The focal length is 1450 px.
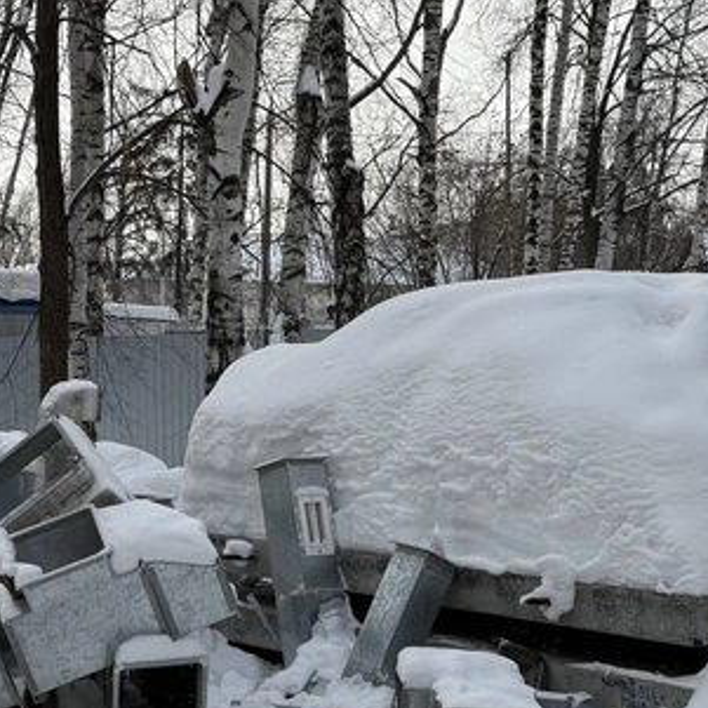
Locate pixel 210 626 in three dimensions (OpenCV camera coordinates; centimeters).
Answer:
(-50, 96, 505)

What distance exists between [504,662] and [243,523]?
68.3 inches

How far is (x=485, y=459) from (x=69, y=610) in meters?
1.45

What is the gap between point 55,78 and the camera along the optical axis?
1069 cm

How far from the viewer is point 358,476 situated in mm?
5284

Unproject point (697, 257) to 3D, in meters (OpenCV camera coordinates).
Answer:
(5.79, -1.62, 24.97)

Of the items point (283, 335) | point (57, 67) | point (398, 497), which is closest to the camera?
point (398, 497)

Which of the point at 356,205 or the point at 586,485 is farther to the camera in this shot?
the point at 356,205

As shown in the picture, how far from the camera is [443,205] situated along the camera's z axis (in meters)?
40.3

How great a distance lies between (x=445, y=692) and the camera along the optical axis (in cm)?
399

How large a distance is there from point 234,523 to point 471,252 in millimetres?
31291

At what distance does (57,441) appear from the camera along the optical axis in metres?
5.28

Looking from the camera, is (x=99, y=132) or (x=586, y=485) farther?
(x=99, y=132)

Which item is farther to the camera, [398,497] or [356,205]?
[356,205]

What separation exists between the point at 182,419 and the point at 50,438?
41.1ft

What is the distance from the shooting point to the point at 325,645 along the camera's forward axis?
16.5 ft

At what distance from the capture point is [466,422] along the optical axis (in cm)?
495

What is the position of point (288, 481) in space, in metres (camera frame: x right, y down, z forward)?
(-0.24, 0.46, 5.25)

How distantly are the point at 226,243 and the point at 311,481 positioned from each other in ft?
14.9

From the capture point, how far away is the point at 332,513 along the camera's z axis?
528 cm

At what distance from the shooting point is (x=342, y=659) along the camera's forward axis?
4966 mm

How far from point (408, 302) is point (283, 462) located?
0.87 metres

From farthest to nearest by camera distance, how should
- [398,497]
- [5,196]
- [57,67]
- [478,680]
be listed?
1. [5,196]
2. [57,67]
3. [398,497]
4. [478,680]
